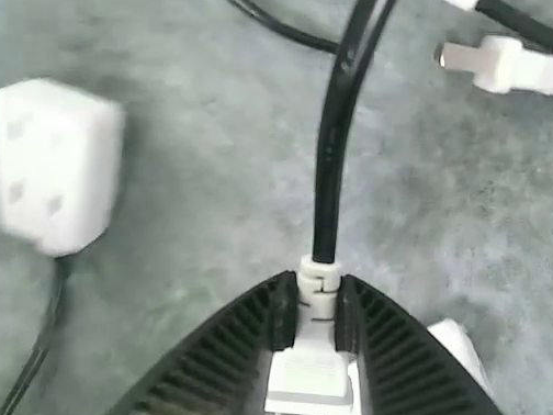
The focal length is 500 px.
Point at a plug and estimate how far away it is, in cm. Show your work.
Position in the image: (55, 133)
Endpoints: (55, 82), (55, 256)
Span in pixels = 256 − 82 = 174 px
Real span ≈ 6.2 cm
Depth = focal length × real span / span in pixels = 500 × 6.2 / 174 = 17.8 cm
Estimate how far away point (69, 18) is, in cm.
18.5
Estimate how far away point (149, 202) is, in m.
0.195
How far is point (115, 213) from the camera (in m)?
0.197
